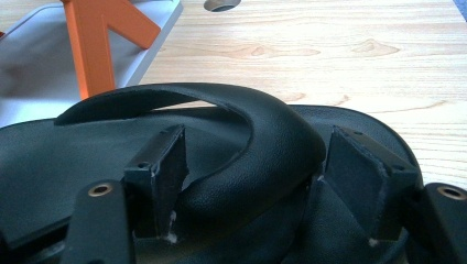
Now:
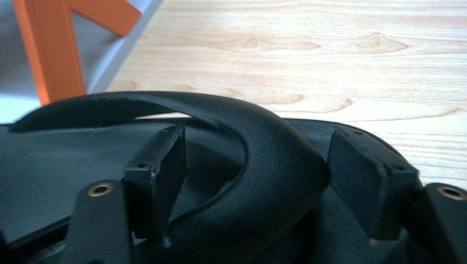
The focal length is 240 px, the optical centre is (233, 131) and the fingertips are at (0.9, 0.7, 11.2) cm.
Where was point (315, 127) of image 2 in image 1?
[317, 111]
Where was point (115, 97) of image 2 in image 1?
[142, 89]
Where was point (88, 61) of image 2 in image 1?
[118, 69]
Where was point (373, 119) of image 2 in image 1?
[368, 111]
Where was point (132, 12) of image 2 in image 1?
[154, 28]
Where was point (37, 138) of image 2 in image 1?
[77, 129]
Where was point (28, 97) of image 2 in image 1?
[71, 100]
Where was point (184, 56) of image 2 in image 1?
[199, 64]
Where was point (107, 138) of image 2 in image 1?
[134, 127]
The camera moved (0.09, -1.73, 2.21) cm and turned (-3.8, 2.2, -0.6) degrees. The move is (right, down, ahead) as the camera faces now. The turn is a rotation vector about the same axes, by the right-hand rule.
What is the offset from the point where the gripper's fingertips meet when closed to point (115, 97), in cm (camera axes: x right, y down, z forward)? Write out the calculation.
Same point in image 1: (142, 89)
Lens distortion: small
Without the rotation = (142, 89) rotated by (3.8, -2.2, 0.6) degrees = (130, 71)
Disparity in y = 71 − 97 = -26 px
Pixels from centre = 71 − 131 = -60 px
Depth = (focal length × move down − pixels from centre × move ahead) / disparity = (240 × (-1.73) − (-60) × 2.21) / (-26) = (-415.2 − (-132.6)) / (-26) = -282.6 / (-26) = 10.9 cm
Right of the camera = (x − centre x) × depth / focal length = (115 − 233) × 10.9 / 240 = -5.4 cm
Down from the camera = (y − centre y) × depth / focal length = (97 − 131) × 10.9 / 240 = -1.5 cm
Offset = (right, down, depth) − fingertips = (-5.4, -1.5, 10.9) − (0.9, 0.7, 11.2) = (-6.3, -2.2, -0.3) cm
Would closing now pinch that exact spot? no
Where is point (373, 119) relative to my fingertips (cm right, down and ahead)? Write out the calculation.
Same point in image 1: (368, 111)
Lens distortion: small
Without the rotation = (368, 111) rotated by (3.8, -2.2, 0.6) degrees = (357, 97)
Disparity in y = 97 − 119 = -22 px
Pixels from centre = 97 − 131 = -34 px
Depth = (focal length × move down − pixels from centre × move ahead) / disparity = (240 × (-1.73) − (-34) × 2.21) / (-22) = (-415.2 − (-75.14)) / (-22) = -340.06 / (-22) = 15.5 cm
Right of the camera ≈ 9.2 cm
Down from the camera ≈ -0.8 cm
Offset = (right, down, depth) − fingertips = (9.2, -0.8, 15.5) − (0.9, 0.7, 11.2) = (8.3, -1.5, 4.3) cm
Would closing now pinch that exact spot? no
